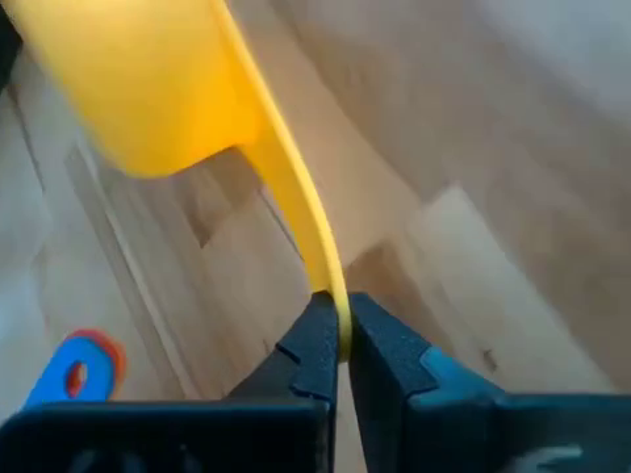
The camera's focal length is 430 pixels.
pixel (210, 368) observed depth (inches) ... 6
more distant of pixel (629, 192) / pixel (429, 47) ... pixel (429, 47)
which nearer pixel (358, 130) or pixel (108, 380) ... pixel (358, 130)
